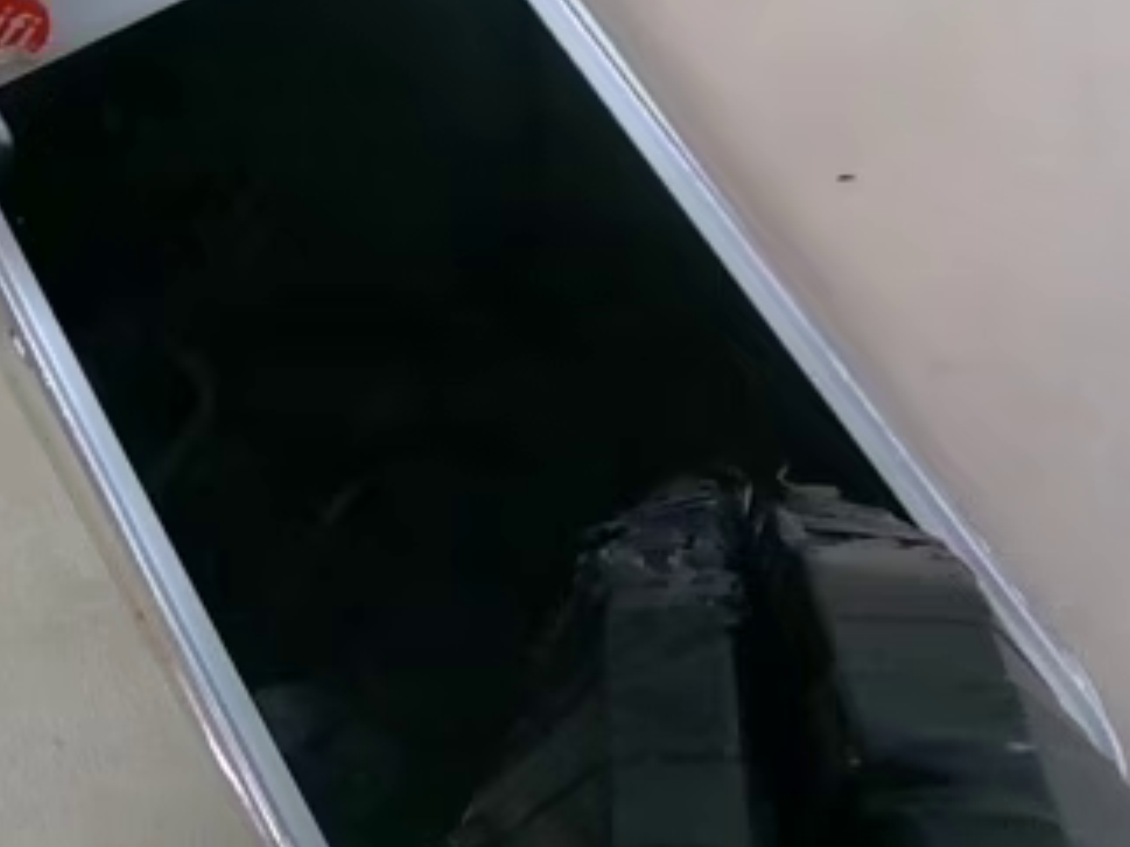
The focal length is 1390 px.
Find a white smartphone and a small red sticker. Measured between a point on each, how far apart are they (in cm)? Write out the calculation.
White smartphone: at (376, 288), depth ≈ 11.9 cm
Small red sticker: at (1, 19), depth ≈ 12.8 cm
Offset in the image plane ≈ 4.5 cm
Depth offset = 12.8 - 11.9 = 0.9 cm
Distance = √(offset in the image plane² + depth offset²) = √(4.5² + 0.9²) = 4.6 cm
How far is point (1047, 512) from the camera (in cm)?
11.3
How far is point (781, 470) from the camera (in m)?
0.11
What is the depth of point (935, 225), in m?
0.12
